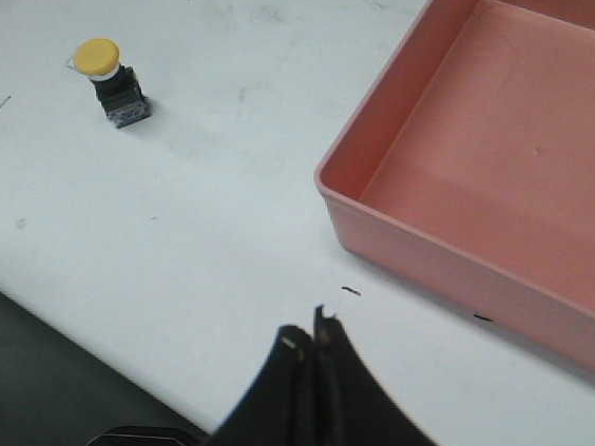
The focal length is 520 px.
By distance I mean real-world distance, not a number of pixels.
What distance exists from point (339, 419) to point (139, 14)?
56.2cm

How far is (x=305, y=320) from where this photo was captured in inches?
15.32

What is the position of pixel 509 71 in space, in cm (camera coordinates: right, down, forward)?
(18.9, -13.6, 46.7)

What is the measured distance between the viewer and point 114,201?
45.0 centimetres

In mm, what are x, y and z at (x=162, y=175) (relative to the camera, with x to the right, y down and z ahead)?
(-118, -42, 458)

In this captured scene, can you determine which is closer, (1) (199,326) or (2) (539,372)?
(2) (539,372)

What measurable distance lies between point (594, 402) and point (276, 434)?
349mm

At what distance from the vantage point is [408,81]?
41.0 cm

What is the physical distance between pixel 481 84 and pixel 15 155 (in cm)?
42.7

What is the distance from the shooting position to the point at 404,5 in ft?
1.703

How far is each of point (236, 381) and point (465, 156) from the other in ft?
0.838

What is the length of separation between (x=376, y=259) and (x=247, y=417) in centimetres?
32.1

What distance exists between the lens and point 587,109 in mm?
442

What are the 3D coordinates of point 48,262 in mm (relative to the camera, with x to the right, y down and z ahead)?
(-204, 32, 430)

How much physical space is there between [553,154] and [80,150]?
41.0 centimetres

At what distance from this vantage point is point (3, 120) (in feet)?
1.648

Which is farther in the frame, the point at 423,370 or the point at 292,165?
the point at 292,165

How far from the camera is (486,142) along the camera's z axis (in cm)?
43.6

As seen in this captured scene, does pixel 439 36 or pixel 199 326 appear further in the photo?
pixel 439 36

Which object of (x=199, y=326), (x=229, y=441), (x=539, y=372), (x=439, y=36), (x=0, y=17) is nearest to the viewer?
(x=229, y=441)

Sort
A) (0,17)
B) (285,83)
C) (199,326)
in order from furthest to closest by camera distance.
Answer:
1. (0,17)
2. (285,83)
3. (199,326)

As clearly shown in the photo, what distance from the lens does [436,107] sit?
457 millimetres

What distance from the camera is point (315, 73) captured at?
0.494 metres
